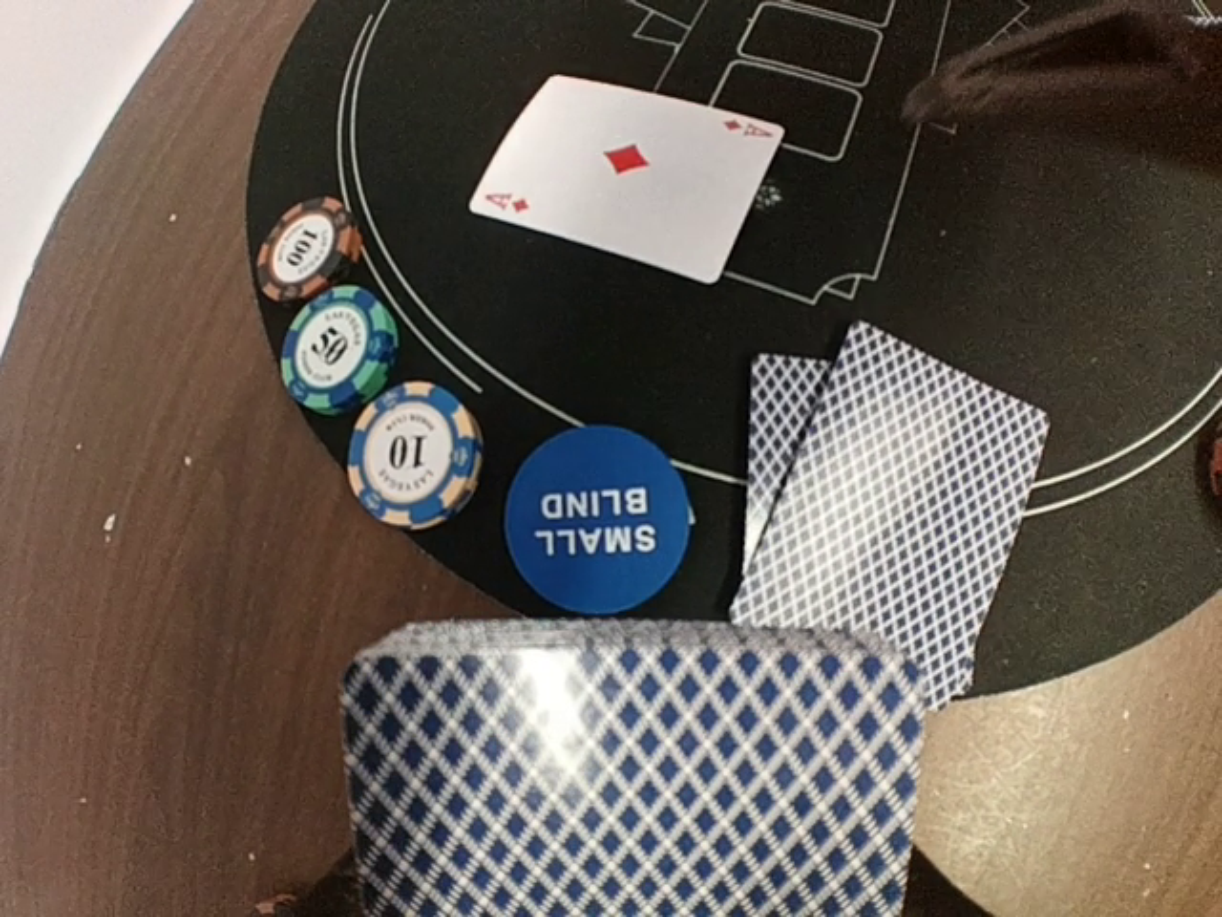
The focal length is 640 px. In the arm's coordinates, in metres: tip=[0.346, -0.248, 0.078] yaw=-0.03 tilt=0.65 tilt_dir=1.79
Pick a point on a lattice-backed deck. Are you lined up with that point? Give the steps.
Lattice-backed deck: pixel (631, 774)
Going straight down, the gripper lands at: (634, 811)
Offset right in the image ~ 0.006 m
Offset up in the image ~ 0.017 m
Image right, in the arm's axes = (cos(yaw), sin(yaw)) = (cos(-0.03), sin(-0.03)) = (1.000, -0.030)
Image up, in the arm's axes = (-sin(yaw), cos(yaw)) = (0.030, 1.000)
Move = offset right * image right + offset up * image up = 0.006 * (1.000, -0.030) + 0.017 * (0.030, 1.000) = (0.007, 0.017) m
New position = tip + move = (0.346, -0.248) + (0.007, 0.017) = (0.353, -0.231) m
Distance to move = sqrt(0.007**2 + 0.017**2) = 0.018 m
Lined up (within 0.02 m)? 0.018 < 0.02, so yes
